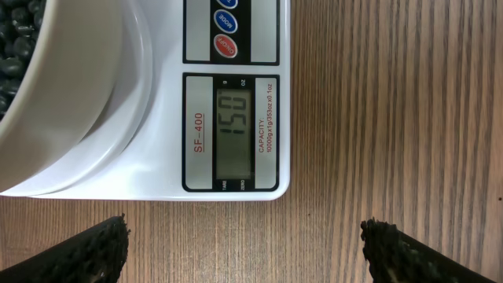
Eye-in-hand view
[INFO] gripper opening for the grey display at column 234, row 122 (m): 0.02
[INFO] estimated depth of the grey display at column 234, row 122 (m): 0.15
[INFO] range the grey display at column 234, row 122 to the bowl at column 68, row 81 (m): 0.08
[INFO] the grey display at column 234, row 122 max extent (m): 0.05
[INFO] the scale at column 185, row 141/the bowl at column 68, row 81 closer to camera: bowl
